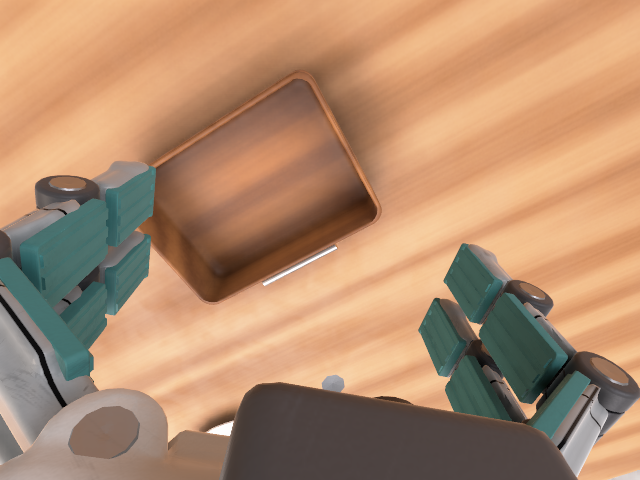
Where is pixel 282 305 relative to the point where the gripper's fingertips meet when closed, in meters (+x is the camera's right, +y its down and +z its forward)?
(-0.025, 0.048, 0.160)

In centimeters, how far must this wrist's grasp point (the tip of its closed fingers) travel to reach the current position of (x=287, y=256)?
10.4

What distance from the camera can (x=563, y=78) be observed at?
0.766 ft

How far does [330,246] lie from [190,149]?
114 millimetres

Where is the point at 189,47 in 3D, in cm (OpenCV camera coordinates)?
(-7.9, -11.6, 21.9)

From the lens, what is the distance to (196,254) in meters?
0.272

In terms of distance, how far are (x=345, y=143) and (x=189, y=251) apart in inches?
5.49

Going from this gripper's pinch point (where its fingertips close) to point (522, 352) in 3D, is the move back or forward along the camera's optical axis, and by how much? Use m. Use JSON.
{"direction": "back", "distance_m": 0.045}

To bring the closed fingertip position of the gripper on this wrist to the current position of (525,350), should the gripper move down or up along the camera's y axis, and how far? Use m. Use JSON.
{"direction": "down", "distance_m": 0.024}

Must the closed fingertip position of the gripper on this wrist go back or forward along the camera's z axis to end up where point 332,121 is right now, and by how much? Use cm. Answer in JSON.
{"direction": "forward", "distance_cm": 5.1}

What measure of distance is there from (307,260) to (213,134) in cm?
10.4

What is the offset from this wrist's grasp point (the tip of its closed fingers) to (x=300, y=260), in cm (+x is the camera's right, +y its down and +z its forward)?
(-0.6, 0.6, 9.1)

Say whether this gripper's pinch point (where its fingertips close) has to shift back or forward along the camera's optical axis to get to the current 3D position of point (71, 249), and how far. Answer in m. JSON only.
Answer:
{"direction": "back", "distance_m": 0.061}

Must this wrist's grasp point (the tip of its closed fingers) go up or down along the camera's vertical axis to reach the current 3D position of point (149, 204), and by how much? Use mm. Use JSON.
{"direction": "up", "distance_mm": 20}

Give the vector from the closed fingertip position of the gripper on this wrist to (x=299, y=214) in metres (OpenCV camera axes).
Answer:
(-0.008, -0.026, 0.116)

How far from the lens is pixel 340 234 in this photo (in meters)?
0.237

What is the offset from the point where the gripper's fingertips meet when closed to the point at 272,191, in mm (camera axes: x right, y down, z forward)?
(-27, -42, 107)

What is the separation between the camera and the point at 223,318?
0.314 m

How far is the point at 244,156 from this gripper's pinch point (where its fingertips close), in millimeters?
123

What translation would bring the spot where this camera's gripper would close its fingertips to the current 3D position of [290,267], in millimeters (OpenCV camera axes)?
(-14, 12, 107)
